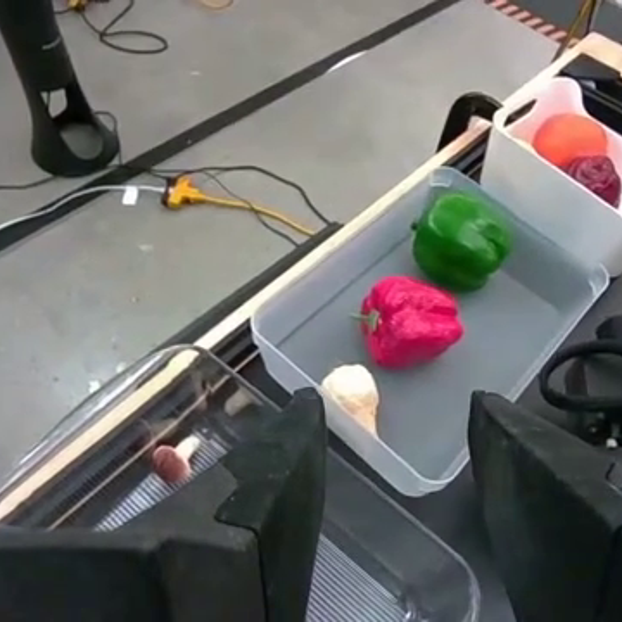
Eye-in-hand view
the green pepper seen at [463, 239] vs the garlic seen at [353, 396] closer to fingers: The garlic
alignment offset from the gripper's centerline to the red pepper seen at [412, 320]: Right: 1.5 inches, down: 3.8 inches
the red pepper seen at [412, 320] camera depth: 17.1 inches
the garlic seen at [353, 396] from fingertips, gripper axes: Left: 0.3 inches, down: 5.7 inches, forward: 11.0 inches
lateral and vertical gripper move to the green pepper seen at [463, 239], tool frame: Right: 3.4 inches, down: 1.8 inches
